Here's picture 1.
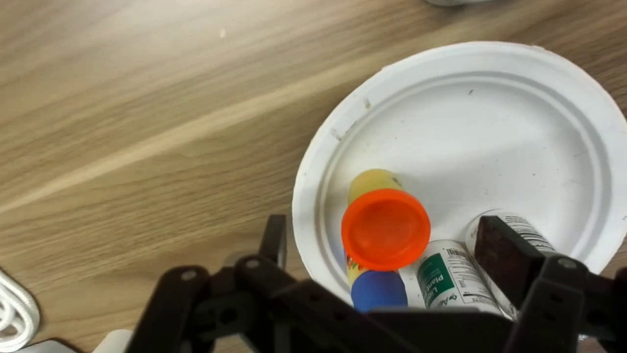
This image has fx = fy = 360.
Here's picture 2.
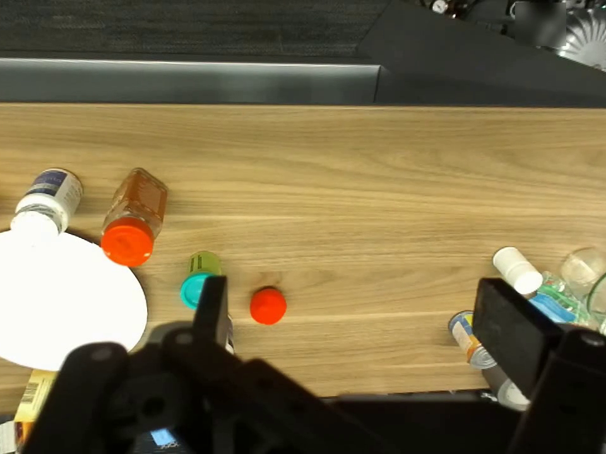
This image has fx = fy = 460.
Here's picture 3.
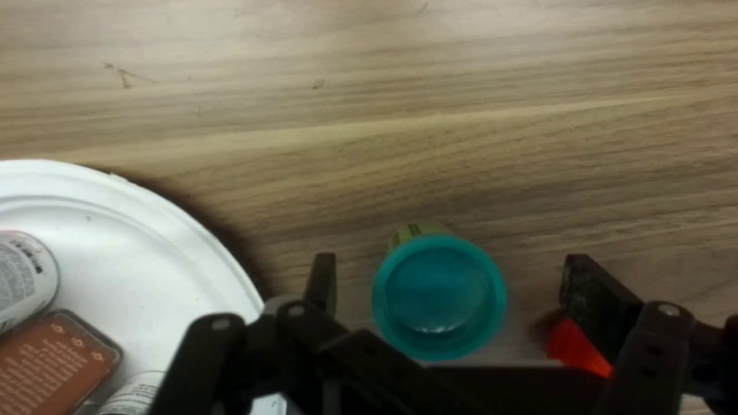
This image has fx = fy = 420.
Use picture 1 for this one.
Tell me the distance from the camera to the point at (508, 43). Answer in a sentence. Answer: The point at (508, 43) sits about 19.4 centimetres away.
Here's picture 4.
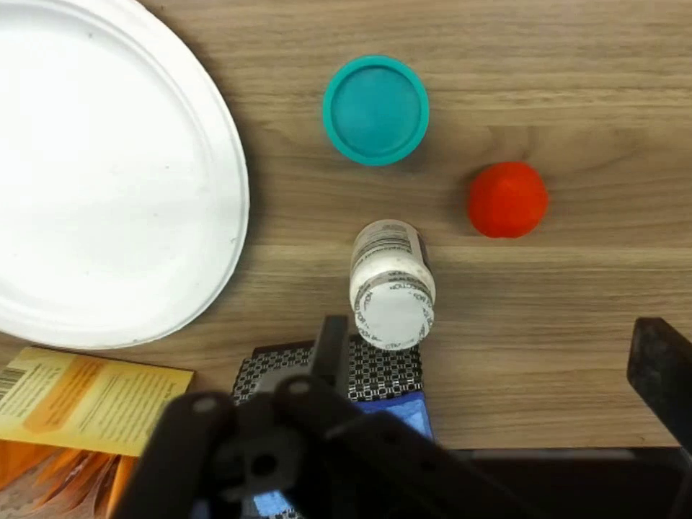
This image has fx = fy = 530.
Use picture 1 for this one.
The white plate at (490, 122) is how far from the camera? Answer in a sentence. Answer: The white plate at (490, 122) sits about 23.0 centimetres away.
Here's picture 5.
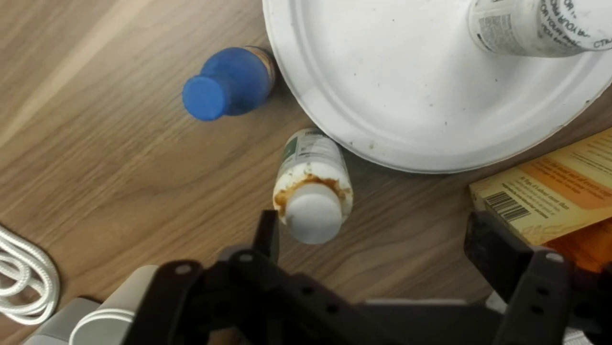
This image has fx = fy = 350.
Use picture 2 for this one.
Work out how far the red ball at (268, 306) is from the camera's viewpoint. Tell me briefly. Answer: Estimated at 54.6 centimetres.
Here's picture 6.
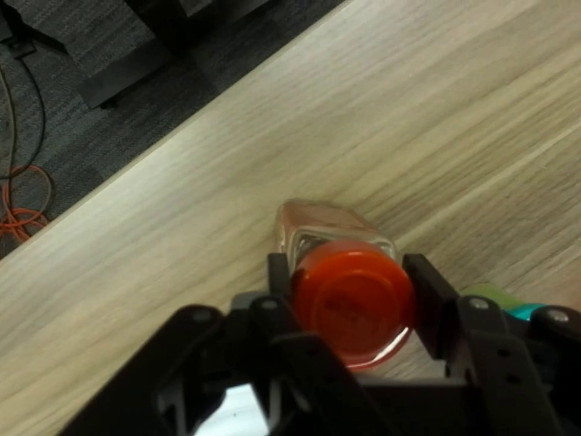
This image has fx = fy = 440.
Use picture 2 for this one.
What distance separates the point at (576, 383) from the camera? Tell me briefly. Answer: About 9.6 centimetres from the camera.
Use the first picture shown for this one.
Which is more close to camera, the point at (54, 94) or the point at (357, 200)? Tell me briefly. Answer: Closer: the point at (357, 200)
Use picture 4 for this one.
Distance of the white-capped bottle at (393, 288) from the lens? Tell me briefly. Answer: Estimated at 25.0 centimetres.
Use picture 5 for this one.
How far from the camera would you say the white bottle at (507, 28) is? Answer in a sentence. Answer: I'd say 17.4 centimetres.
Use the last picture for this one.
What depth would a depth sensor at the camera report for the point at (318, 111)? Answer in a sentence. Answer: That's 24.1 centimetres.
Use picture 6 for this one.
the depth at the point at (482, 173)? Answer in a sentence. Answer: Its depth is about 25.6 centimetres.
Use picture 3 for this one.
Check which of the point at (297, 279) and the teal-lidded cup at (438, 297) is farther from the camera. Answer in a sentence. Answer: The point at (297, 279) is further away.
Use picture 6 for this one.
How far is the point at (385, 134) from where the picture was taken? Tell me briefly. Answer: About 24.7 centimetres.
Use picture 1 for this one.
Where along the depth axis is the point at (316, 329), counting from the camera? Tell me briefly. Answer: Close to 8.2 centimetres.
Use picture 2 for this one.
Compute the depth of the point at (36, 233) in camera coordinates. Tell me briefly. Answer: Looks like 39.4 centimetres.
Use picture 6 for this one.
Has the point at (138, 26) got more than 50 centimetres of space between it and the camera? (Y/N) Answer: Y.
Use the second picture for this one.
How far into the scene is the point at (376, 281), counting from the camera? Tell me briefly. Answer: Roughly 60.0 centimetres from the viewpoint.
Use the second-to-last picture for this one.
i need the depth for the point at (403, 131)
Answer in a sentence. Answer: The depth is 23.2 centimetres.
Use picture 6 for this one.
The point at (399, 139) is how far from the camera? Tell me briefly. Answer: Estimated at 24.8 centimetres.
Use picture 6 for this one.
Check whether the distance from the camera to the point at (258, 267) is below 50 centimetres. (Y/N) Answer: Y.
